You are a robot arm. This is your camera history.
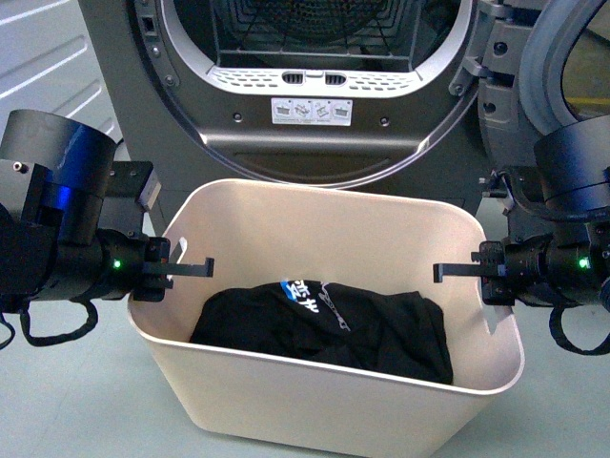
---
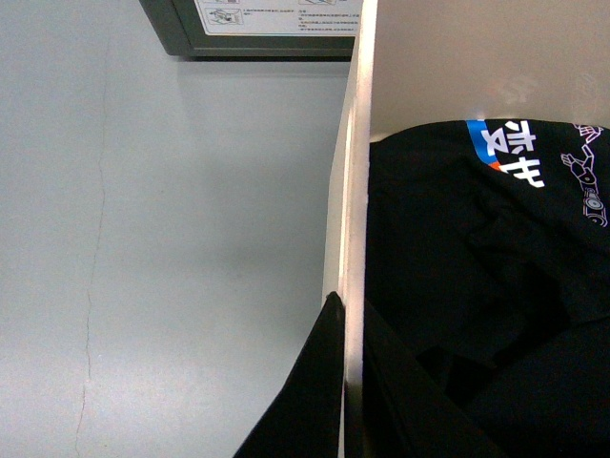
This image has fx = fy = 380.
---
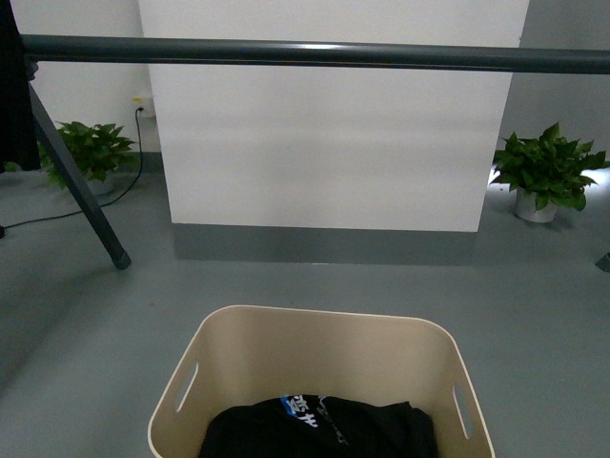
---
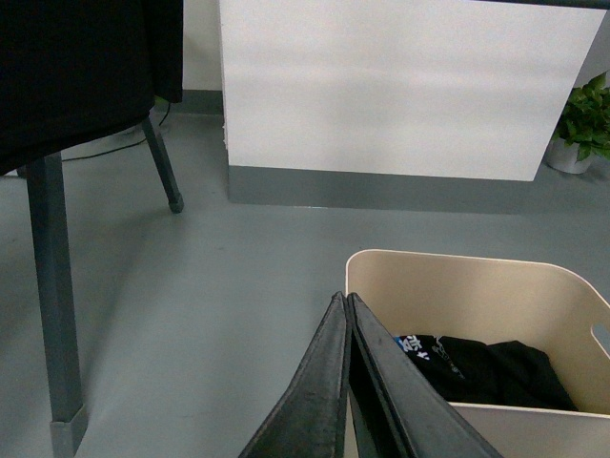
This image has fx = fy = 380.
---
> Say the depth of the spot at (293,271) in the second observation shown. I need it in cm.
~32.3 centimeters.
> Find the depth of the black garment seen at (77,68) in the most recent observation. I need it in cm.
~35.5 centimeters.
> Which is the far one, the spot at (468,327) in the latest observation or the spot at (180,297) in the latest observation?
The spot at (180,297) in the latest observation.
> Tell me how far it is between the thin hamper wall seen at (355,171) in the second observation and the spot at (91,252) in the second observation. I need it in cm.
~31.2 centimeters.
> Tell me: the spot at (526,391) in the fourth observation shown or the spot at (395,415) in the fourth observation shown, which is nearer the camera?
The spot at (395,415) in the fourth observation shown.
